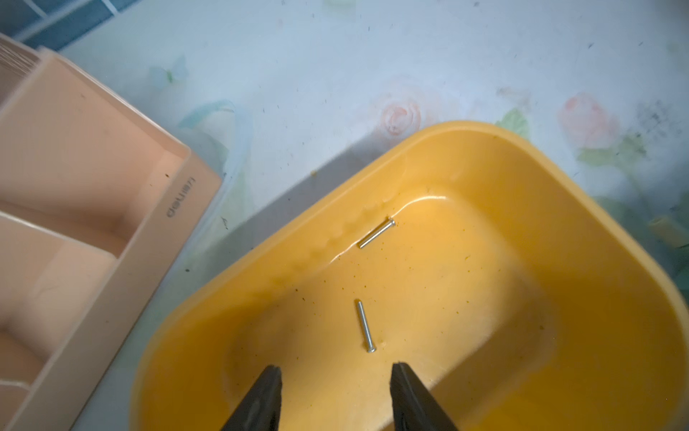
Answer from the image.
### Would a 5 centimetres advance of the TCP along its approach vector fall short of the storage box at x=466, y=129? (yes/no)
yes

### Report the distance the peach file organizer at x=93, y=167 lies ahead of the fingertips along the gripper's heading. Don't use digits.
eleven centimetres

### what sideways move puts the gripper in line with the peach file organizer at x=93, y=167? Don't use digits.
left by seventeen centimetres

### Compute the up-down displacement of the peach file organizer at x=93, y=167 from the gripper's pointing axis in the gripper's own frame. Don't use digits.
up by five centimetres

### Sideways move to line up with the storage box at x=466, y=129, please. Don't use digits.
right by seven centimetres

